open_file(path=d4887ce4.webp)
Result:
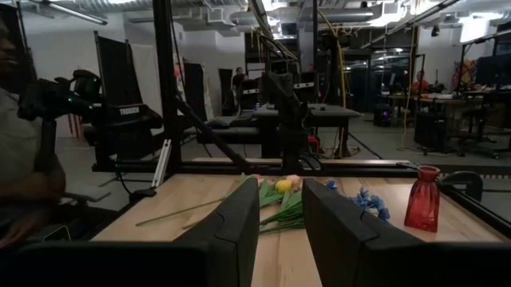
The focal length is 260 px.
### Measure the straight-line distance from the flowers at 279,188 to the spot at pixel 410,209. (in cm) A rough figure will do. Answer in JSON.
{"estimate_cm": 27}

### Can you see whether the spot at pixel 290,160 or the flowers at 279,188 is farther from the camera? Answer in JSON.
{"estimate": "spot at pixel 290,160"}

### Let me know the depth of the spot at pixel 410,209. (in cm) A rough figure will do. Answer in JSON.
{"estimate_cm": 48}

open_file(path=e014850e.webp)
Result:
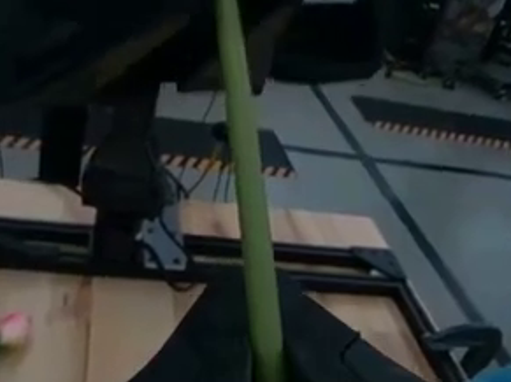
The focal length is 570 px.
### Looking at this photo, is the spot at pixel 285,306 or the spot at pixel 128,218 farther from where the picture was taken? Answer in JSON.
{"estimate": "spot at pixel 128,218"}

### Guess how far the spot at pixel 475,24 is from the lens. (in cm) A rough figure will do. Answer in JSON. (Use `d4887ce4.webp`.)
{"estimate_cm": 454}

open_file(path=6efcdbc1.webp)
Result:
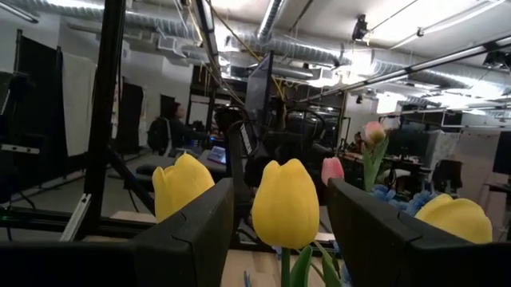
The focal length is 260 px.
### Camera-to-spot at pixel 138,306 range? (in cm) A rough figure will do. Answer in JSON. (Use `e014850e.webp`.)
{"estimate_cm": 62}

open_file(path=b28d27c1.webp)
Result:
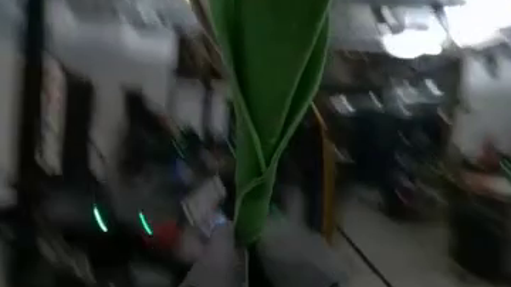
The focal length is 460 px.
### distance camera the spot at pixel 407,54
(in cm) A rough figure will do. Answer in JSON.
{"estimate_cm": 493}

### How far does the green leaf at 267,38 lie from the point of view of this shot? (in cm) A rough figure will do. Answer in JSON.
{"estimate_cm": 11}

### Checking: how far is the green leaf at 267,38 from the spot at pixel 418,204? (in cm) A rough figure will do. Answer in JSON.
{"estimate_cm": 524}

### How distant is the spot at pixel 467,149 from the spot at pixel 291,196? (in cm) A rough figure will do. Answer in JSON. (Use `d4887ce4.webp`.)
{"estimate_cm": 431}

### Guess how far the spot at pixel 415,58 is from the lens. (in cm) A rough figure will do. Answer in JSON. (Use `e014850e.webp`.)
{"estimate_cm": 432}

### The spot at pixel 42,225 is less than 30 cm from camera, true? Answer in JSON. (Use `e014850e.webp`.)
{"estimate": false}

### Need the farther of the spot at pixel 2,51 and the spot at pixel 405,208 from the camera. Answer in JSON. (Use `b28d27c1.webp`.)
{"estimate": "spot at pixel 405,208"}

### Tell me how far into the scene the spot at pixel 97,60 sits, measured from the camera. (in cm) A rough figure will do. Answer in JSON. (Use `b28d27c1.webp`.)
{"estimate_cm": 485}

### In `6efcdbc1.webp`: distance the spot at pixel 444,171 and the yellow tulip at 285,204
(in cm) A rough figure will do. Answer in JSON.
{"estimate_cm": 492}

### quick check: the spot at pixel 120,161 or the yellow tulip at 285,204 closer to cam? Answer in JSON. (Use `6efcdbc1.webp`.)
{"estimate": "yellow tulip at 285,204"}

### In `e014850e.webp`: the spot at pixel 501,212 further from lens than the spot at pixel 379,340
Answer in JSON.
{"estimate": true}

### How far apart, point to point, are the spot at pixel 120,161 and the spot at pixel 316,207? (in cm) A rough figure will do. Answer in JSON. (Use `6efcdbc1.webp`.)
{"estimate_cm": 66}

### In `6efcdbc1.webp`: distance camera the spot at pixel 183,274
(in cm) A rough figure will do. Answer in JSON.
{"estimate_cm": 5}

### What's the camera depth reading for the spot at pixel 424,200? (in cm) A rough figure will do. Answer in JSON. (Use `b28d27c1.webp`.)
{"estimate_cm": 499}

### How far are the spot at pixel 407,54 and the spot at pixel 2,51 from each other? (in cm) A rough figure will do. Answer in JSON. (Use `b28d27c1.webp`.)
{"estimate_cm": 384}

